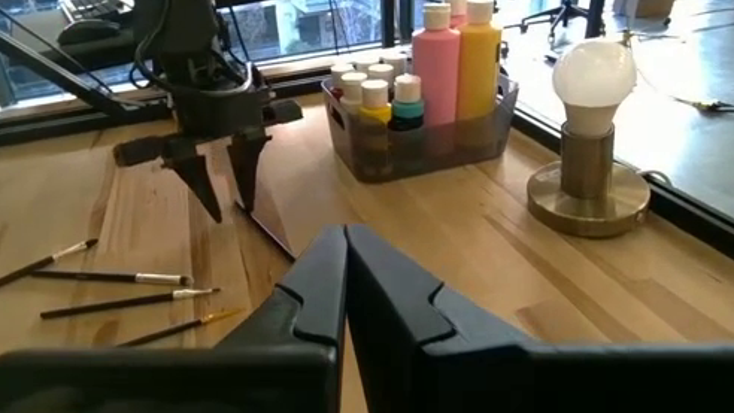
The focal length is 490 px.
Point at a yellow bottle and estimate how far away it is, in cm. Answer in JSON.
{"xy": [479, 61], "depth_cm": 50.7}
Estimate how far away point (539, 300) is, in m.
0.35
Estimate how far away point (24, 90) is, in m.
3.30
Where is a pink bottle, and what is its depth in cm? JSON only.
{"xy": [436, 41], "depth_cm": 49.2}
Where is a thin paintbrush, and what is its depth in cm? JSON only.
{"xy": [88, 245], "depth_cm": 46.0}
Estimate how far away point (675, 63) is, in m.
3.02
